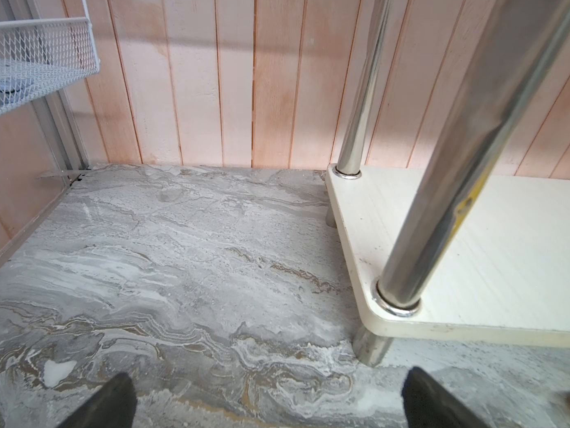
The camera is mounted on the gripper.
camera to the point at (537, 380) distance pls 8.4in
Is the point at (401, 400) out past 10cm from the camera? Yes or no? yes
